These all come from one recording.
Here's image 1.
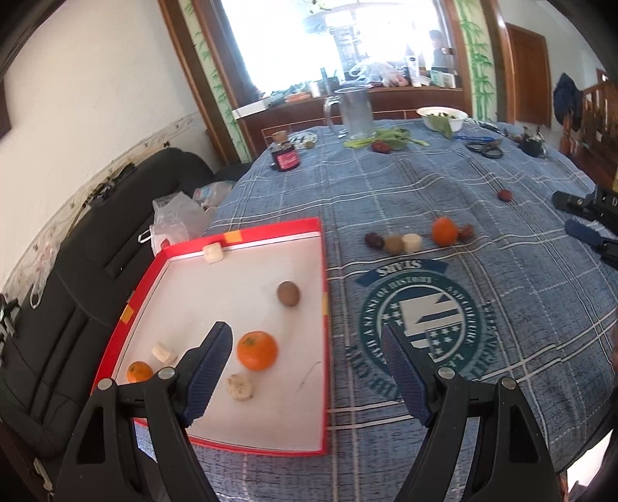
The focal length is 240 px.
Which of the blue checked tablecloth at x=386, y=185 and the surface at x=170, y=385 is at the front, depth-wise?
The surface at x=170, y=385.
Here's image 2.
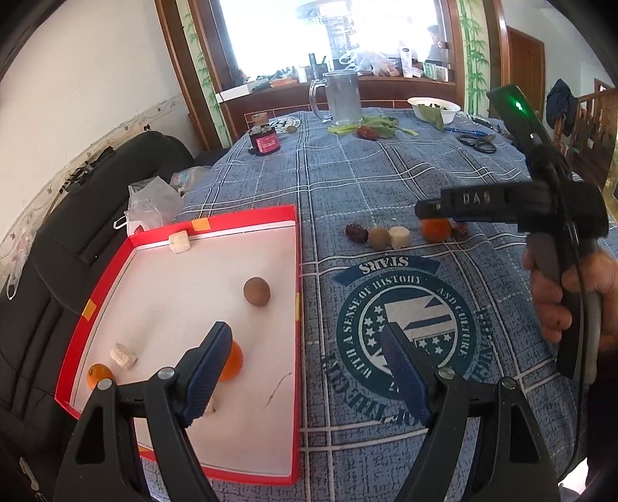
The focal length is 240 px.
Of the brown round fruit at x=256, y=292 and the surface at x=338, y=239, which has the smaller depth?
The brown round fruit at x=256, y=292.
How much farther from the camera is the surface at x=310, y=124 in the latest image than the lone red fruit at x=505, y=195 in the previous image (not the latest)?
29.5 centimeters.
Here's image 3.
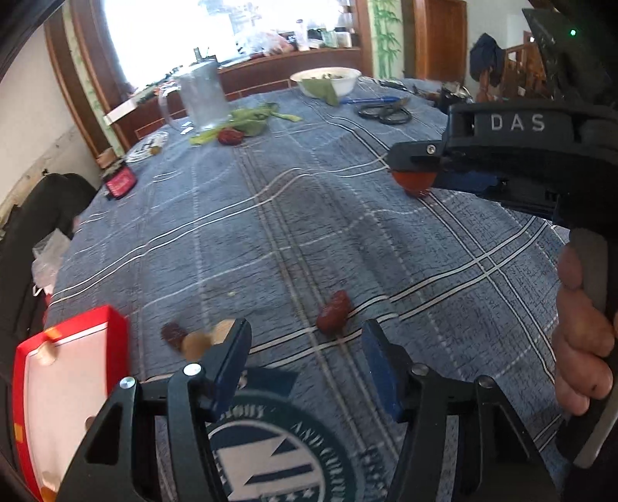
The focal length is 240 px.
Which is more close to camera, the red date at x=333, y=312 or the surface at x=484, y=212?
The red date at x=333, y=312.
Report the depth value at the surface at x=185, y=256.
Roughly 20.1 centimeters.
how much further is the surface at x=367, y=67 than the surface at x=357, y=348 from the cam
Roughly 54.6 centimeters.
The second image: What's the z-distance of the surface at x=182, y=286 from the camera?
Roughly 23.0 centimeters.
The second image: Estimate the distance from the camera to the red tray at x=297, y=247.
Roughly 21.0 centimeters.
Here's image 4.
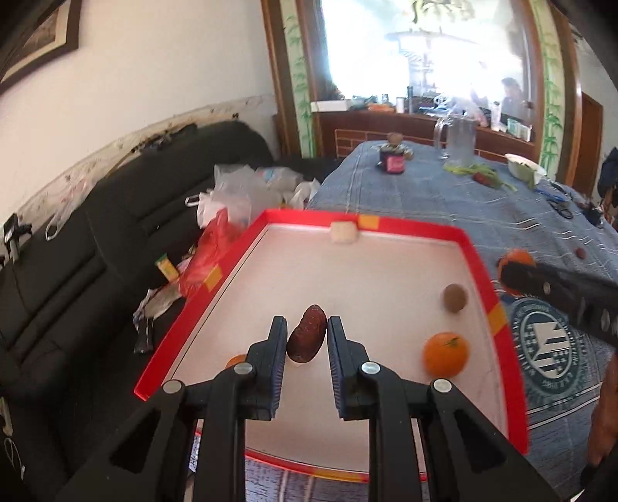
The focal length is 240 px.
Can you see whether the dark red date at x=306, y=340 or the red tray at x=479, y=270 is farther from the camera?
The red tray.
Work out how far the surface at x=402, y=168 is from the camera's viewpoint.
Roughly 46.0 centimeters.
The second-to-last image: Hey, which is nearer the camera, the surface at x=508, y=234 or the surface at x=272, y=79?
The surface at x=508, y=234.
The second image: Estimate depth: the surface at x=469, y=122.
Roughly 47.5 centimeters.
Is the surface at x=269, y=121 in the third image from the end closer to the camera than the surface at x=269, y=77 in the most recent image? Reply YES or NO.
YES.
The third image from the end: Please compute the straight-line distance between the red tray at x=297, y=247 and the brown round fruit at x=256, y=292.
Roughly 5.3 centimeters.
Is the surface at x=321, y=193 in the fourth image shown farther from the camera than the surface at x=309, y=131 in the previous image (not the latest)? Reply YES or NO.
YES.
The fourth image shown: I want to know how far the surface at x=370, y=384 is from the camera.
Roughly 7.0 centimeters.
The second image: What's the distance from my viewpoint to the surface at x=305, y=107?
Roughly 95.6 centimeters.
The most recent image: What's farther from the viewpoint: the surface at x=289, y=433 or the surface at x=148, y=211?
The surface at x=148, y=211.
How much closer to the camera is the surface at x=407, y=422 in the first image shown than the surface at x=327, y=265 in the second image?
9.5 centimeters.
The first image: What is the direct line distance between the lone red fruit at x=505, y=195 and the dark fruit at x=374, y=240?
Roughly 24.4 centimeters.
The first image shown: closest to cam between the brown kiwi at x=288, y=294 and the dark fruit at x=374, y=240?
The brown kiwi.
